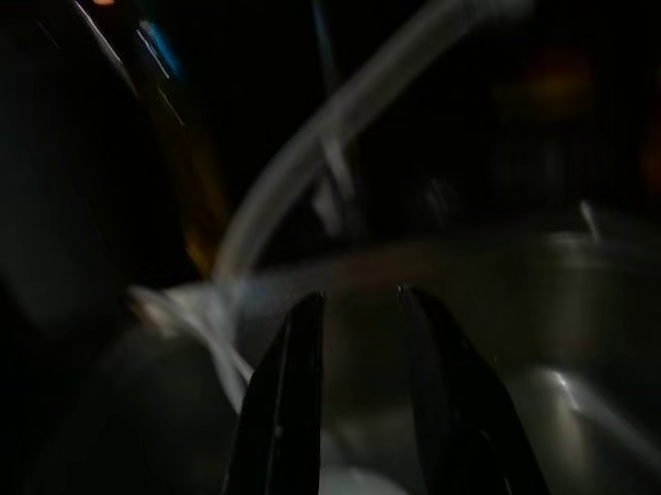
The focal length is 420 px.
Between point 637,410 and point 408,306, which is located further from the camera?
point 637,410

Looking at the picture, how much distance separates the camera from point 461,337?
0.09 meters

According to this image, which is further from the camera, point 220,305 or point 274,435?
point 220,305

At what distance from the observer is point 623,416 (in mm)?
370

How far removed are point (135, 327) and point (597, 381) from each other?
44.9 centimetres

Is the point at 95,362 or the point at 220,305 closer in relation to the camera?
the point at 220,305

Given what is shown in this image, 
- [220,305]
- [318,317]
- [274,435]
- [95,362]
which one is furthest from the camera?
[95,362]

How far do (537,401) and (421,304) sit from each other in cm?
40.8

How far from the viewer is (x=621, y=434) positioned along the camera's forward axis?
366 mm

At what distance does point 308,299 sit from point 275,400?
0.03m

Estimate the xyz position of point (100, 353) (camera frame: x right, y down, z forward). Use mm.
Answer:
(-208, 107, 370)

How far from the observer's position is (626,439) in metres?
0.36

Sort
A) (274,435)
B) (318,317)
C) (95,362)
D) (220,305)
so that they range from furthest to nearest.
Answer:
(95,362) → (220,305) → (318,317) → (274,435)

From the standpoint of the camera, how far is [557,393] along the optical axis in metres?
0.41

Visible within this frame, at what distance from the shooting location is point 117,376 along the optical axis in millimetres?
360

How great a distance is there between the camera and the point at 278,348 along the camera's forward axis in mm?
83

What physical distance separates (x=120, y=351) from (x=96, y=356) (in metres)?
0.02

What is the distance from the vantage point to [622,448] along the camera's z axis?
36.0 cm

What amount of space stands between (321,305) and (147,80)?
0.38m

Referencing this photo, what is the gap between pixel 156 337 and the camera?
390 mm

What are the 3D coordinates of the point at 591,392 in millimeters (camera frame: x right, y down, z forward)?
(255, 154, 397)

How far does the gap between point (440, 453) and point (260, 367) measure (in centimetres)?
3.5

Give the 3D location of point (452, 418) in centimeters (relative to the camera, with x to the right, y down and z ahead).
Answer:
(2.1, 3.0, 6.8)
